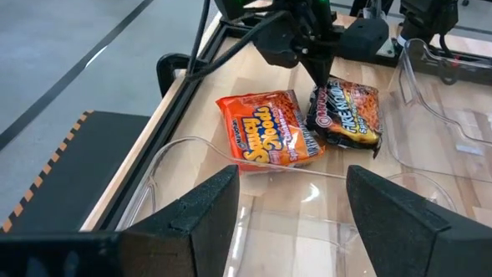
gripper axis vs the dark packet at pixel 347,113: inside 5 centimetres? (yes/no)
No.
What's the straight-line gap from fingertip to the red packet at pixel 267,130? Round it.
~24 centimetres.
What's the approach distance from the fingertips to the dark packet at pixel 347,113? Round it.
~25 centimetres.
